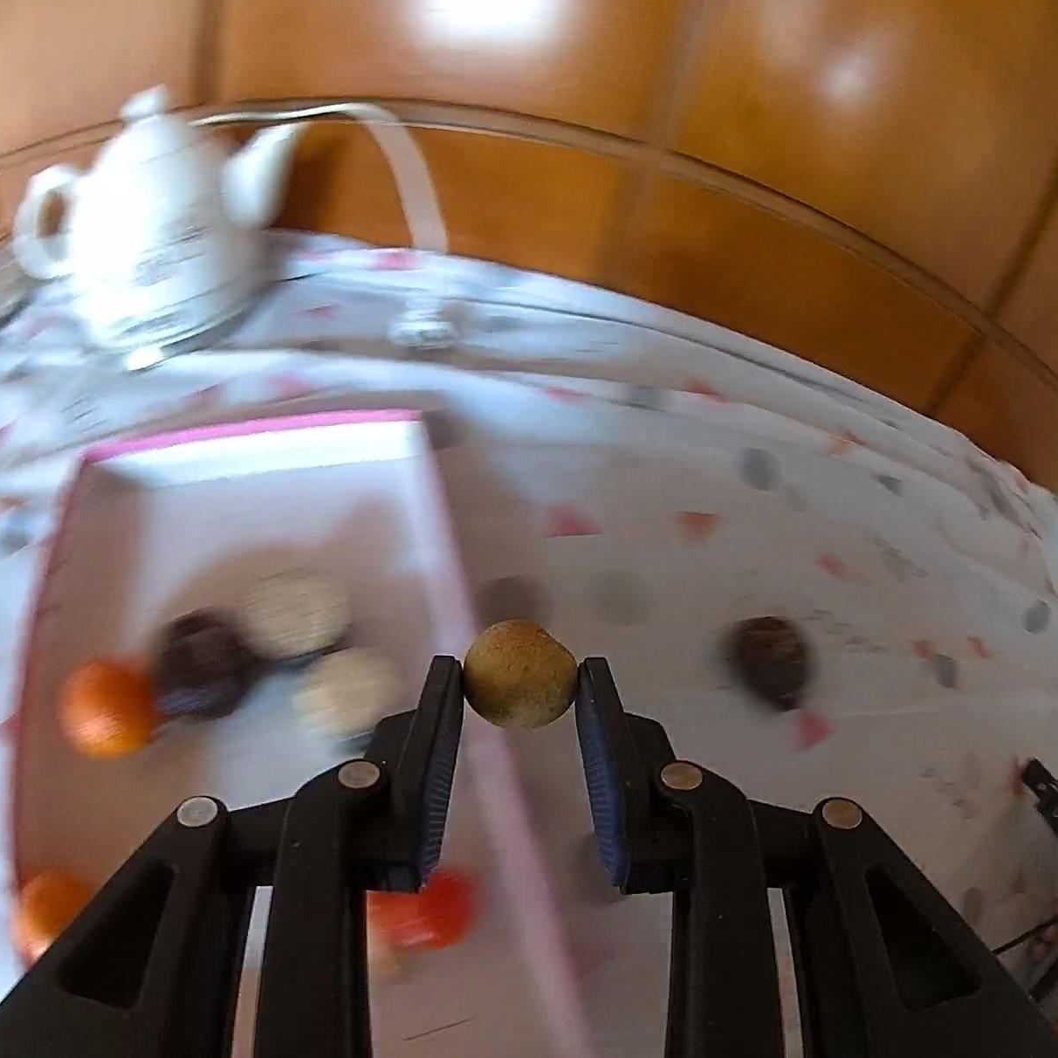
Suppose the red fruit at [434, 908] gets towed away from the white teapot. Which side of the red fruit at [434, 908] is at the back, left or right?
Options: right | left
left

Were the two exactly the same model, which would appear bigger in this gripper's view, the white teapot or the red fruit at [434, 908]?
Options: the red fruit | the white teapot
the red fruit

For someone being photographed and looking back at this camera, is the white teapot on their left or right?
Options: right | left
right

After swapping the dark brown fruit at [772, 657] with the red fruit at [434, 908], is the dark brown fruit at [772, 657] on the left or right side of the red fruit at [434, 908], as seen by the camera?
Options: left | right
left

Suppose a lens blur is added that grows stronger with distance from the camera. Which of the white teapot or the small yellow-brown fruit at [518, 675] would be more blurred?
Options: the white teapot | the small yellow-brown fruit
the white teapot

A tight bounding box around the dark brown fruit at [772, 657] must grow to also include the small yellow-brown fruit at [518, 675]. Which side edge has to be pushed outward, the left or right one?
Options: left | right
left

